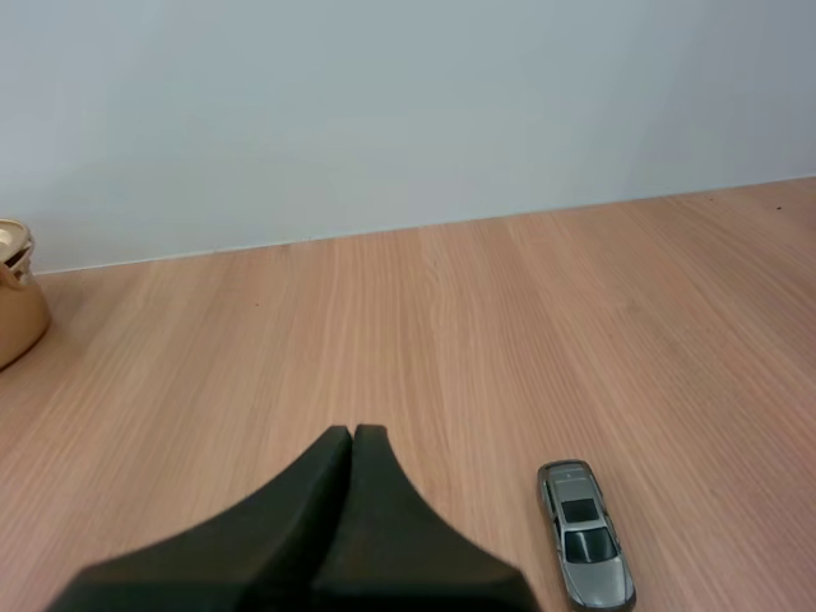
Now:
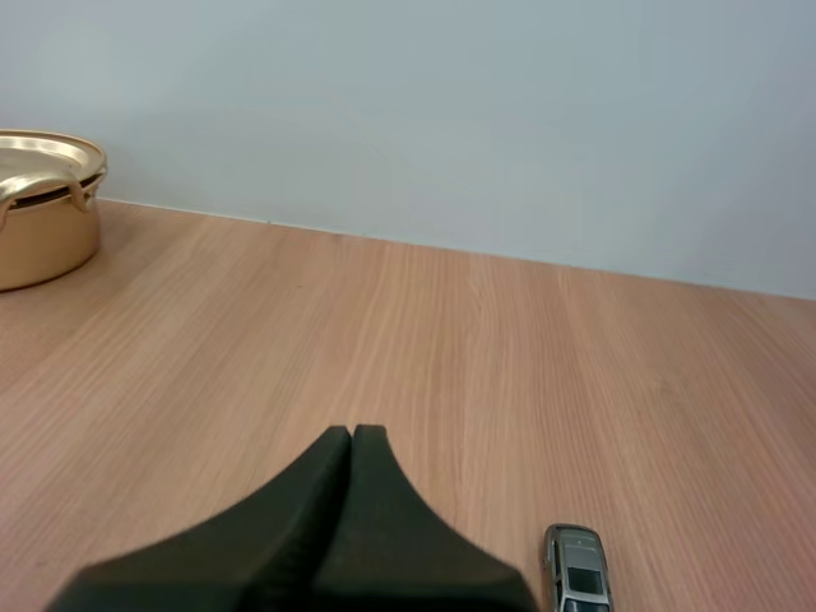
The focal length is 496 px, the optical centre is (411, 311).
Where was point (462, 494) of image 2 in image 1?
[451, 460]
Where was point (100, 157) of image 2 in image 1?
[22, 232]
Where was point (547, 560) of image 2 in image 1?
[543, 501]
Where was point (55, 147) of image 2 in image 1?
out of view
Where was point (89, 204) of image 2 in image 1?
[24, 281]
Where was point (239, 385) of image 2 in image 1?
[214, 416]
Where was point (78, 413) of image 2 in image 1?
[60, 486]
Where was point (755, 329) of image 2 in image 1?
[709, 226]
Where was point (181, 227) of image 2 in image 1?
[129, 279]
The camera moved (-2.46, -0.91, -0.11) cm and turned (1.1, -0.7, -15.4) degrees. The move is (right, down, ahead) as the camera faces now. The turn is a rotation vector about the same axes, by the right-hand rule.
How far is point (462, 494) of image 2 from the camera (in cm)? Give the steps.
In image 1: (451, 460)
Lens distortion: small
Without the rotation = (451, 460) rotated by (-1.1, 0.7, 15.4) degrees = (415, 477)
Shift in x = 415 − 462 = -47 px
Pixels from centre = 415 − 411 = 4 px
Depth = (focal length × move right − pixels from centre × move ahead) / shift = (496 × (-2.46) − 4 × (-0.11)) / (-47) = (-1220.16 − (-0.44)) / (-47) = -1219.72 / (-47) = 26.0 cm
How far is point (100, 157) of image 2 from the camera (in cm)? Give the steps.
In image 1: (22, 232)
Lens distortion: small
Without the rotation = (22, 232) rotated by (-1.1, 0.7, 15.4) degrees = (67, 144)
Shift in x = 67 − 100 = -33 px
Pixels from centre = 67 − 411 = -344 px
Depth = (focal length × move right − pixels from centre × move ahead) / shift = (496 × (-2.46) − (-344) × (-0.11)) / (-33) = (-1220.16 − 37.84) / (-33) = -1258 / (-33) = 38.1 cm
